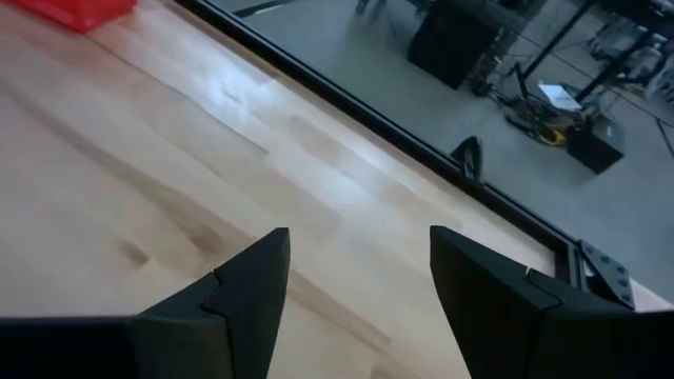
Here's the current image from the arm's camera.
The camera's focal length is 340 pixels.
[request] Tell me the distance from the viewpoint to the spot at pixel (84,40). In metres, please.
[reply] Around 0.343 m.
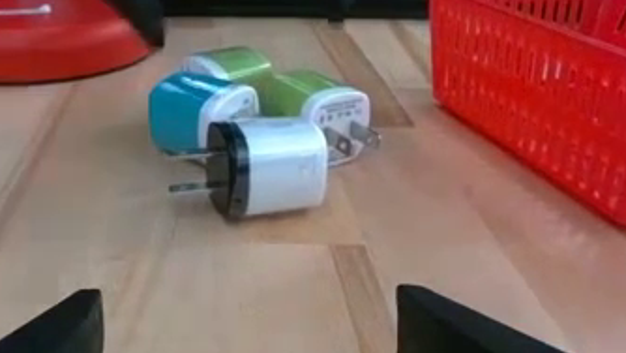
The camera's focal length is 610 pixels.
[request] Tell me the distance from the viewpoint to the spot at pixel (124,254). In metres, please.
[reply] Around 0.183 m.
